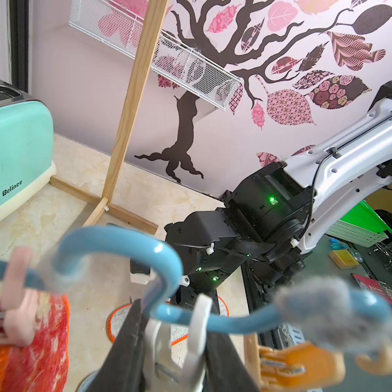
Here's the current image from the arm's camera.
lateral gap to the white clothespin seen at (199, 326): 1.0cm right
